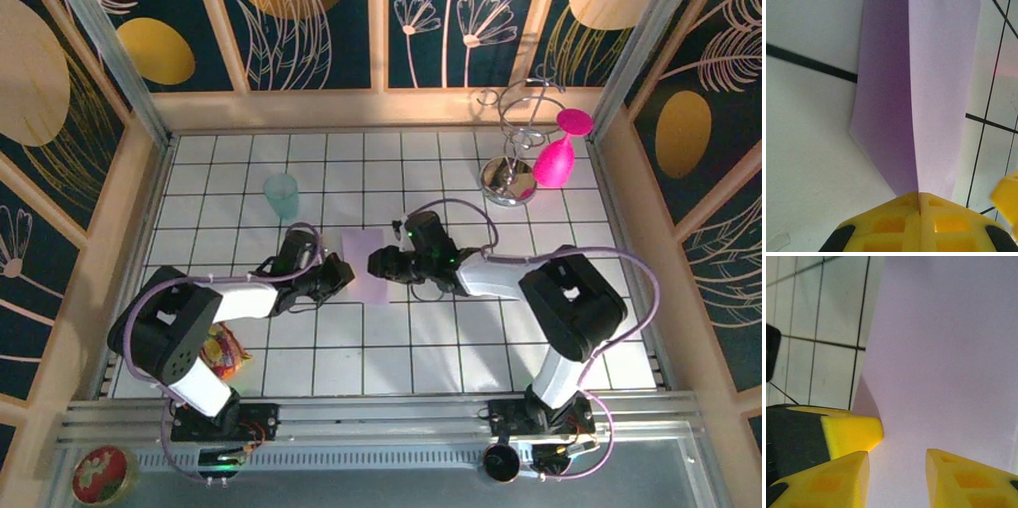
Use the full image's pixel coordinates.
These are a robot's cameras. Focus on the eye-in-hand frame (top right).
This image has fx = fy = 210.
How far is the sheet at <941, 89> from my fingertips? 7.8cm
